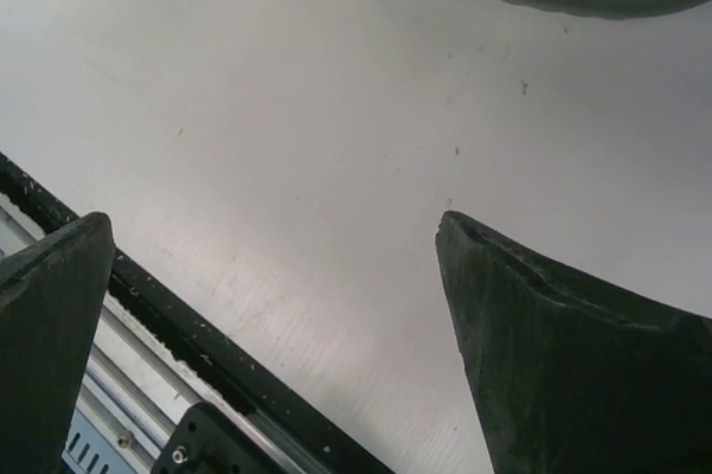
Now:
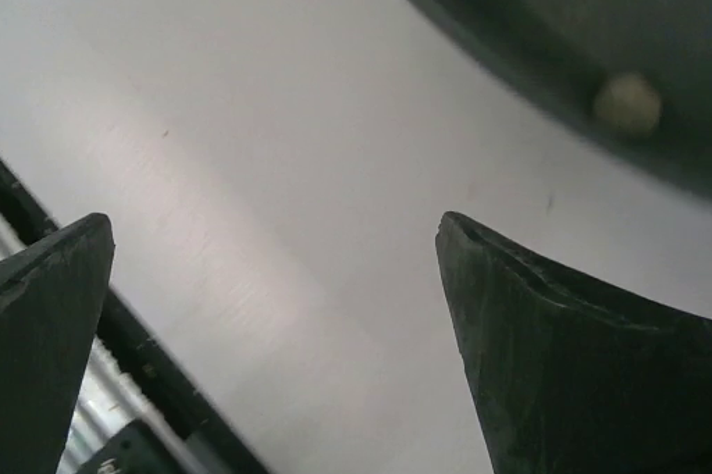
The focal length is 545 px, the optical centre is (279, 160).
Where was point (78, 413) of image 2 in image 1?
[147, 413]
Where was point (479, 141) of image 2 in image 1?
[446, 57]
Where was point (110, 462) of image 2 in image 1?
[180, 449]
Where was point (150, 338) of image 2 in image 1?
[201, 328]
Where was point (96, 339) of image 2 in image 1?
[152, 337]
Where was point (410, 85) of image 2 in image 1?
[375, 29]
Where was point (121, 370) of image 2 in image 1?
[175, 359]
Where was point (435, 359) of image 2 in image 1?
hidden
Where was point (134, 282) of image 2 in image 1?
[176, 273]
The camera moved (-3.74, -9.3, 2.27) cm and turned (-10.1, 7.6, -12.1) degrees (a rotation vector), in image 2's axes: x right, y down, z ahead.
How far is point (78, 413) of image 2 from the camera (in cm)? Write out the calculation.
In image 1: (147, 413)
Lens distortion: small
Without the rotation = (147, 413) rotated by (10.1, -7.6, 12.1) degrees = (38, 274)
Shift in y = 274 − 413 = -139 px
Pixels from centre = 274 − 160 = 114 px
Depth = (focal length × move down − pixels from centre × move ahead) ÷ shift = (545 × (-9.3) − 114 × 2.27) ÷ (-139) = (-5068.5 − 258.78) ÷ (-139) = -5327.28 ÷ (-139) = 38.3 cm
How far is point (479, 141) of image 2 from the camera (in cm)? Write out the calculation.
In image 1: (446, 57)
Lens distortion: small
Without the rotation = (446, 57) rotated by (10.1, -7.6, 12.1) degrees = (403, -10)
Shift in y = -10 − 141 = -151 px
Pixels from centre = -10 − 160 = -170 px
Depth = (focal length × move down − pixels from centre × move ahead) ÷ shift = (545 × (-9.3) − (-170) × 2.27) ÷ (-151) = (-5068.5 − (-385.9)) ÷ (-151) = -4682.6 ÷ (-151) = 31.0 cm
